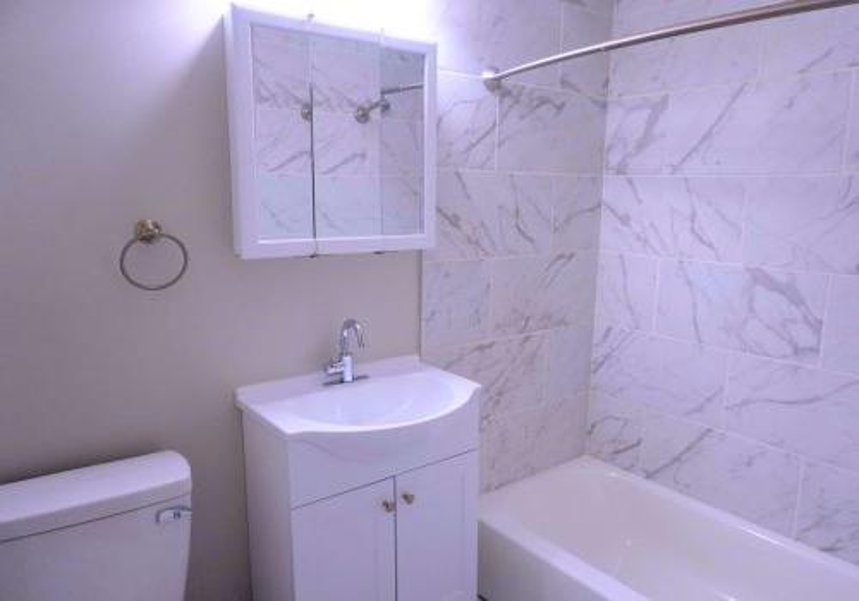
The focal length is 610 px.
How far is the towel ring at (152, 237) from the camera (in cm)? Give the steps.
Edges: (162, 225), (129, 284)
Real size ≈ 15.7 cm
Apparent size = √((162 − 129)² + (284 − 225)²) = 68 px
Distance from the camera = focal length × real size / apparent size = 610 × 15.7 / 68 = 140.8 cm
